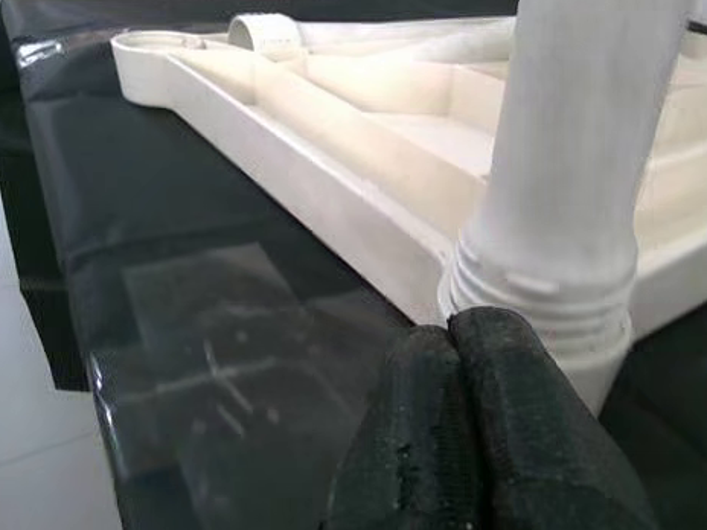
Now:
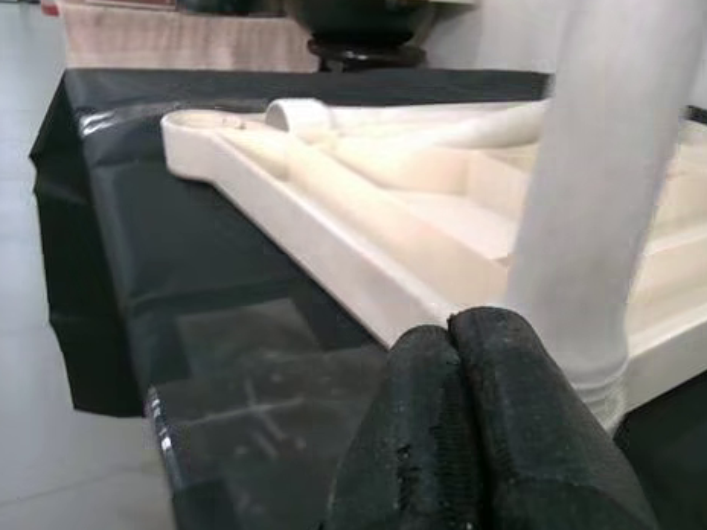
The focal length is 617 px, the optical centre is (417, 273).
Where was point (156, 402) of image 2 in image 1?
[97, 374]
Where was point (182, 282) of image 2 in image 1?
[130, 228]
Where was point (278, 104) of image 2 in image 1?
[241, 20]
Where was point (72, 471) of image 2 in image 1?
[57, 430]
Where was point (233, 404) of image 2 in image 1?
[190, 370]
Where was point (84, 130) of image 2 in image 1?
[22, 62]
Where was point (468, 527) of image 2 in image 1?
on the gripper
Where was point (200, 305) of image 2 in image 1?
[151, 254]
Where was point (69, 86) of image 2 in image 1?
[5, 15]
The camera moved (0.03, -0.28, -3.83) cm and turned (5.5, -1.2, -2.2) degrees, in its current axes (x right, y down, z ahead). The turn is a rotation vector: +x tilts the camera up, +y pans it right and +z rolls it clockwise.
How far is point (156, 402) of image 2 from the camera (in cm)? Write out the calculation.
In image 1: (97, 374)
Lens distortion: small
With the camera's turn undone = (97, 374) rotated by (-5.5, 1.2, 2.2) degrees = (102, 422)
Disparity in x = 102 - 156 = -54 px
Pixels from centre = 102 - 417 = -315 px
Depth = (focal length * move right - pixels from centre * move ahead) / disparity = (617 * 0.03 - (-315) * (-3.83)) / (-54) = (18.51 - 1206.45) / (-54) = -1187.94 / (-54) = 22.0 cm
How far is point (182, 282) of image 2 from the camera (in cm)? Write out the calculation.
In image 1: (130, 228)
Lens distortion: small
With the camera's turn undone = (130, 228) rotated by (-5.5, 1.2, 2.2) degrees = (147, 277)
Disparity in x = 147 - 182 = -35 px
Pixels from centre = 147 - 417 = -270 px
Depth = (focal length * move right - pixels from centre * move ahead) / disparity = (617 * 0.03 - (-270) * (-3.83)) / (-35) = (18.51 - 1034.1) / (-35) = -1015.59 / (-35) = 29.0 cm
